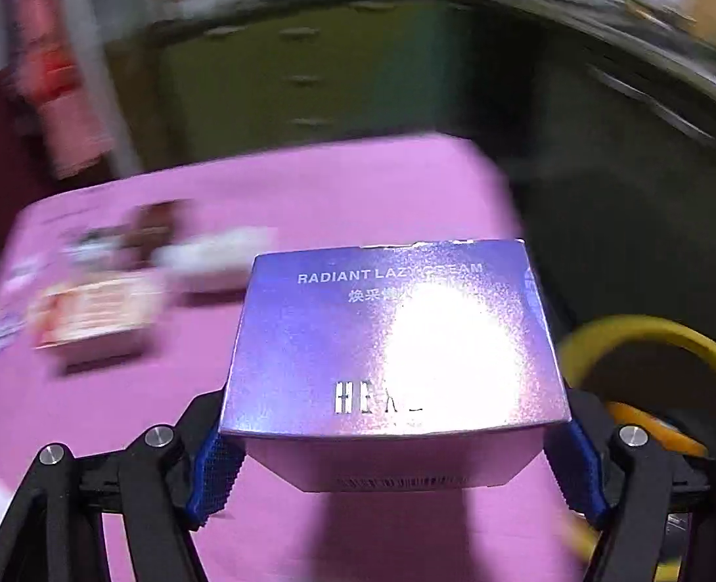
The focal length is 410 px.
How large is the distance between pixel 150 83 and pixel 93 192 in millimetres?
1294

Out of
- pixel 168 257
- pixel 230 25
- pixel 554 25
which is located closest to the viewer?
pixel 168 257

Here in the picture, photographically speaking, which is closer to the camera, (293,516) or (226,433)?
(226,433)

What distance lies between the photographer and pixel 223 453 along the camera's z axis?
0.080 m

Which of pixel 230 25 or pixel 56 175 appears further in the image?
pixel 230 25

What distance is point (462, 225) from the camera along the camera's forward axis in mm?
331

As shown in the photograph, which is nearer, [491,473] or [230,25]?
[491,473]

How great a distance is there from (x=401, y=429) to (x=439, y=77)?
6.302ft

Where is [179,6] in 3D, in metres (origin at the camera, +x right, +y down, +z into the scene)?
(-0.920, -1.354, 1.482)

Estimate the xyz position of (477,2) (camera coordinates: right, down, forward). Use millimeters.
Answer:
(402, -999, 1108)

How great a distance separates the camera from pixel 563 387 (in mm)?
74

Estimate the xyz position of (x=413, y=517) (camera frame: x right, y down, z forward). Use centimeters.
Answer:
(2.7, 12.0, 18.9)

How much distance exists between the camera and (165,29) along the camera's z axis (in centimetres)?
136.8

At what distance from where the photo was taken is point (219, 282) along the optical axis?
288 mm

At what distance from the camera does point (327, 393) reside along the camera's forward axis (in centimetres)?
8.0

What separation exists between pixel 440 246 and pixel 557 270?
3.771 ft

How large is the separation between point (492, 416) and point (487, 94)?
146.9cm

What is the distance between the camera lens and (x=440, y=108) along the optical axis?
179.2 centimetres

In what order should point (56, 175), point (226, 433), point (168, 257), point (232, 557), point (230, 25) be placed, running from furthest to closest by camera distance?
point (230, 25), point (56, 175), point (168, 257), point (232, 557), point (226, 433)

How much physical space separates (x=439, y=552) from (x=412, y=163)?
336 mm

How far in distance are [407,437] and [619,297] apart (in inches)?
36.68

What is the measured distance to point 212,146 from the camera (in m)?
1.808

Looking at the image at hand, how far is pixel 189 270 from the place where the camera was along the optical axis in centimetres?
28.5
